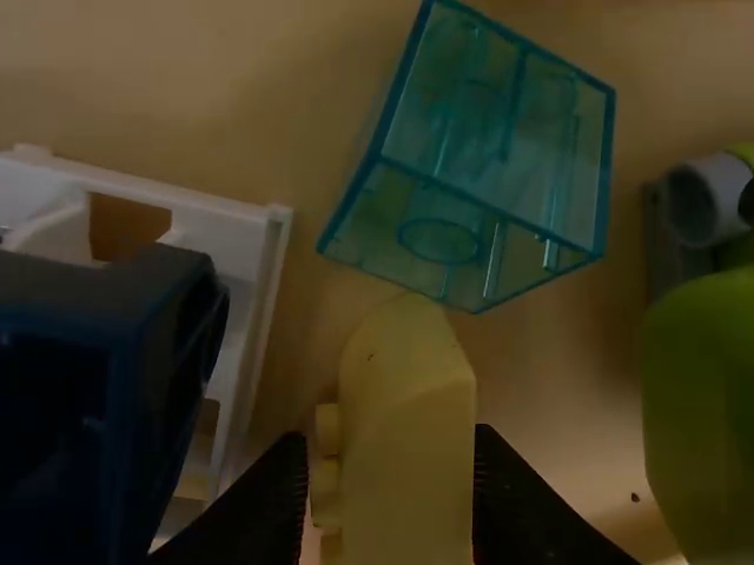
Question: Pulled directly away from the camera, would the dark blue block at (70,389) lead the way ahead of the curved yellow block at (407,423)?
Answer: no

Question: If the dark blue block at (70,389) were moved to the other side of the curved yellow block at (407,423), which way would it travel in the picture, right or left?
Answer: right

Question: To find the dark blue block at (70,389) in a copy of this photo flipped top-to-bottom, should you look on the left or right?
Answer: left

Question: Suppose the dark blue block at (70,389) were placed in the curved yellow block at (407,423)'s spot. Would it appear larger in the camera image than it does now?
Answer: no

